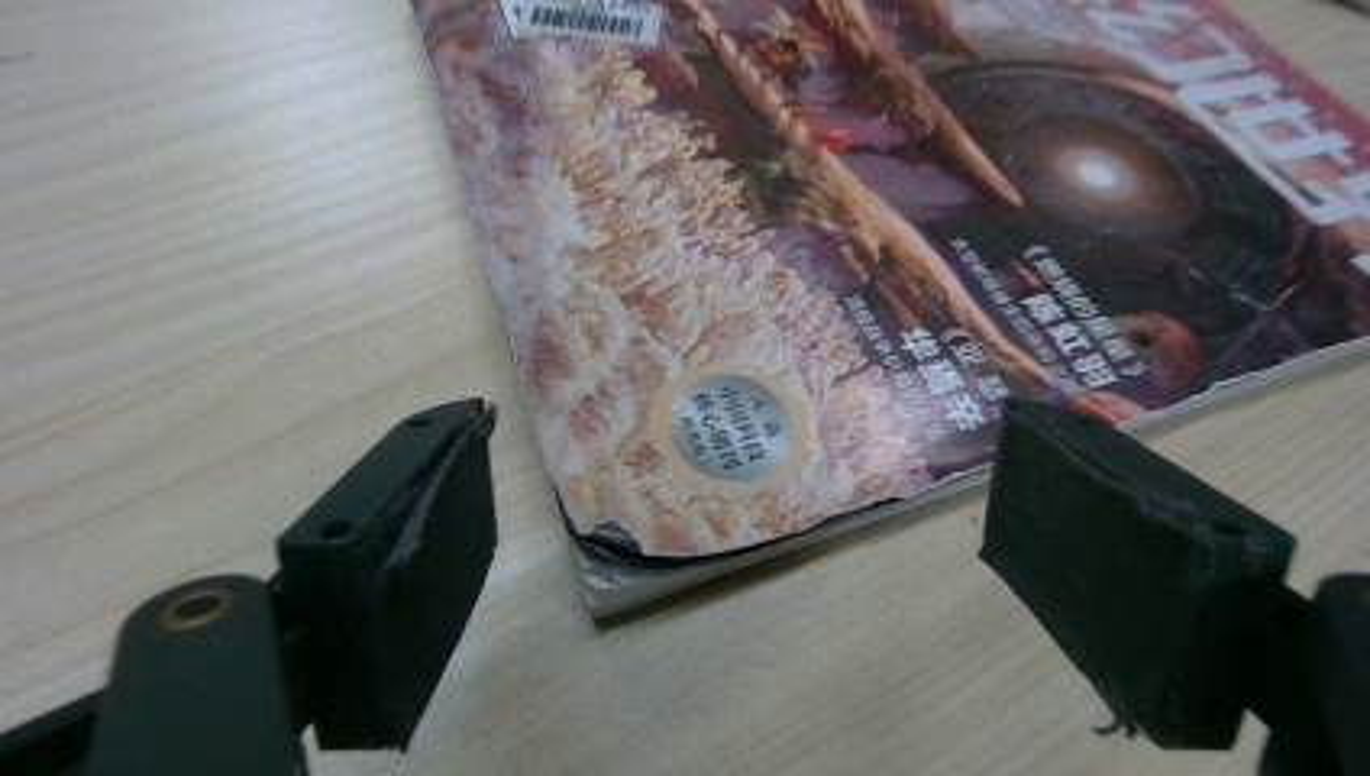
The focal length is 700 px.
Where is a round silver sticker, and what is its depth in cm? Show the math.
Pixel: (728, 418)
Opposite edges: (673, 428), (790, 428)
Size in pixels = 790 − 673 = 117 px
Real size ≈ 2.3 cm
Depth = focal length × real size ÷ size in pixels = 700 × 2.3 ÷ 117 = 13.8 cm
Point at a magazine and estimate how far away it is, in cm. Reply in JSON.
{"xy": [854, 218], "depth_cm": 16.9}
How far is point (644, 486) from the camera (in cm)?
12.9
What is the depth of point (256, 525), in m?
0.125
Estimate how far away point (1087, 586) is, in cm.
7.7
